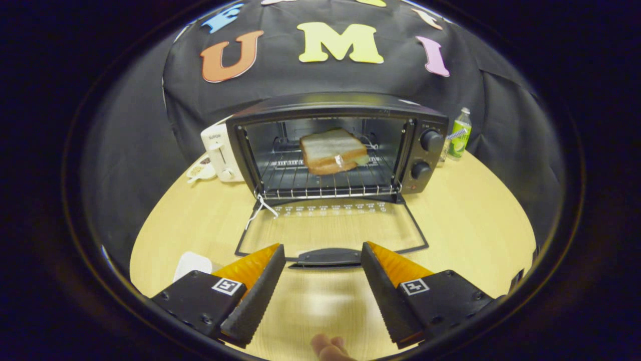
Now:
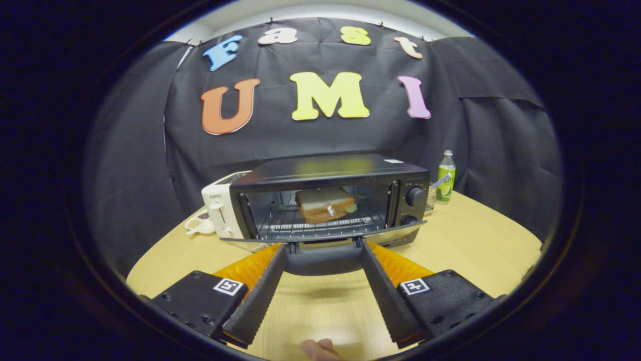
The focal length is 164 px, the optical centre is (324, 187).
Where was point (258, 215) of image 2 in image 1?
[259, 152]
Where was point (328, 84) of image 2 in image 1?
[339, 32]
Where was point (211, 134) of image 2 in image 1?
[212, 82]
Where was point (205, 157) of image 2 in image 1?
[206, 104]
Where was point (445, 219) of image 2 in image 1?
[455, 176]
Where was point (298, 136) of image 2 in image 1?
[305, 76]
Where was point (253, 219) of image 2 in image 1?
[254, 156]
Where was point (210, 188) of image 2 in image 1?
[209, 129]
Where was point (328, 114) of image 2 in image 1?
[339, 57]
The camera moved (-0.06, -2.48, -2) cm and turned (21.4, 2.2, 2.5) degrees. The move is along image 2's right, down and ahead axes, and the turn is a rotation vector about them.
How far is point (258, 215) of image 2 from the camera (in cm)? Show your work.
Same point in image 1: (259, 152)
Lens distortion: too large to triangulate
Depth ≈ 28.7 cm
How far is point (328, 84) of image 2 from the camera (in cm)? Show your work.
Same point in image 1: (339, 32)
Lens distortion: too large to triangulate
Depth ≈ 64.2 cm
